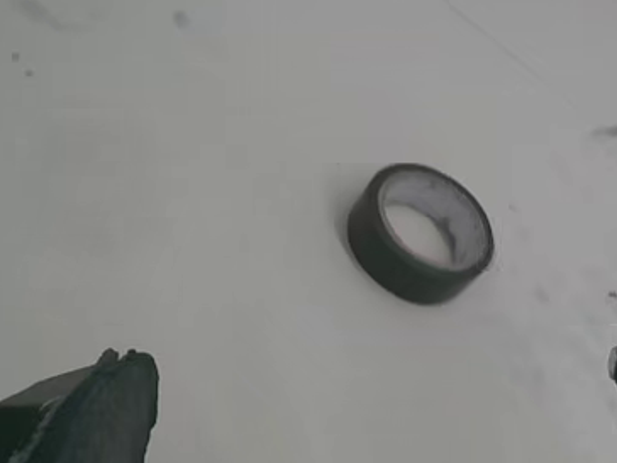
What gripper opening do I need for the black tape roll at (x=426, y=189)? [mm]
46 millimeters
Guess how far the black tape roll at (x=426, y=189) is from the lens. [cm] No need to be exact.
24 centimeters
